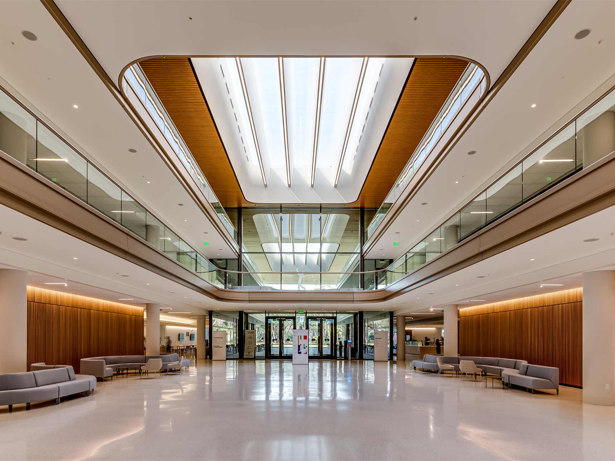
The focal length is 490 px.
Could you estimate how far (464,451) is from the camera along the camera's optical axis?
23.9 feet

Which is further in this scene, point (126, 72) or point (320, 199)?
point (320, 199)

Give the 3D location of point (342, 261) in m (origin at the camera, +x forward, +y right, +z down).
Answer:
(29.16, 2.07, 1.83)

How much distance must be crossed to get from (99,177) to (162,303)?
47.4ft

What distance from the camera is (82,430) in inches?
342

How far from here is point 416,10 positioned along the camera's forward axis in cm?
627

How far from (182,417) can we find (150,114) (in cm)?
695

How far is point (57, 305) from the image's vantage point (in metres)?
19.0

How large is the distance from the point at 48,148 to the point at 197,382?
34.8 feet

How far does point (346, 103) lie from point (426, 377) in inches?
447

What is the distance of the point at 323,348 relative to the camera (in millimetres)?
31435

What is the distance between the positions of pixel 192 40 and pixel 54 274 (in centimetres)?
982

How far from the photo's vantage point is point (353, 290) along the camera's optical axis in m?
25.5

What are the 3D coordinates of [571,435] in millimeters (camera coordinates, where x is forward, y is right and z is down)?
(8628, 4631, 3591)

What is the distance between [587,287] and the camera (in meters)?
12.7

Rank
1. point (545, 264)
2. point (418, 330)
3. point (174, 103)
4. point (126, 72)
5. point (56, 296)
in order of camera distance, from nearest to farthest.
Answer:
point (126, 72) → point (545, 264) → point (174, 103) → point (56, 296) → point (418, 330)

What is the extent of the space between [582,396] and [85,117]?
547 inches

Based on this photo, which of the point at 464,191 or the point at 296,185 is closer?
the point at 464,191

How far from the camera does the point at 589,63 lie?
8.04 meters

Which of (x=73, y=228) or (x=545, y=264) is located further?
(x=545, y=264)

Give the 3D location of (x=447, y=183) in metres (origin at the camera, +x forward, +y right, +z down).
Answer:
(14.60, 4.17, -1.40)

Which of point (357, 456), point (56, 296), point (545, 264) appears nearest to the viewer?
point (357, 456)

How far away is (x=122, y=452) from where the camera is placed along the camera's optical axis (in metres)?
7.07
